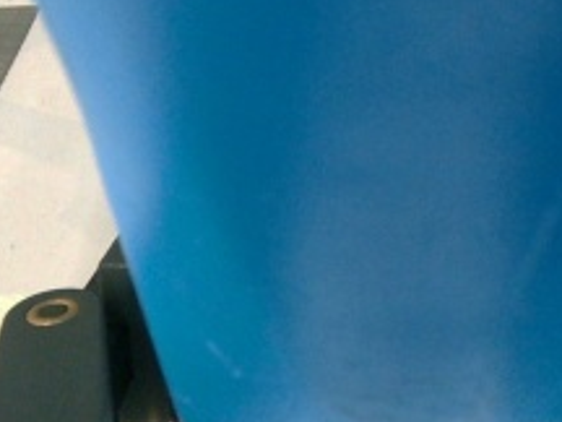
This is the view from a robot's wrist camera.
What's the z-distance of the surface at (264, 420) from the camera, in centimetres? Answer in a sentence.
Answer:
From the viewpoint of this photo, the surface at (264, 420) is 7.2 centimetres away.
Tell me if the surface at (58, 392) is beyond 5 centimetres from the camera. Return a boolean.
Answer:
true
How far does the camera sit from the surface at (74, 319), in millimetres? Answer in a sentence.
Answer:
The distance from the camera to the surface at (74, 319) is 78 millimetres.
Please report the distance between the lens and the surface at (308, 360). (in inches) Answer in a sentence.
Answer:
Looking through the camera, the surface at (308, 360) is about 2.4 inches away.
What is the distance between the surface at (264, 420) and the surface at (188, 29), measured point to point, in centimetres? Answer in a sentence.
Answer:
From the surface at (264, 420) to the surface at (188, 29) it is 5.1 centimetres.
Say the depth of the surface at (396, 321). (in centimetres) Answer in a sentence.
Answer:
From the lens, the surface at (396, 321) is about 5.6 centimetres away.
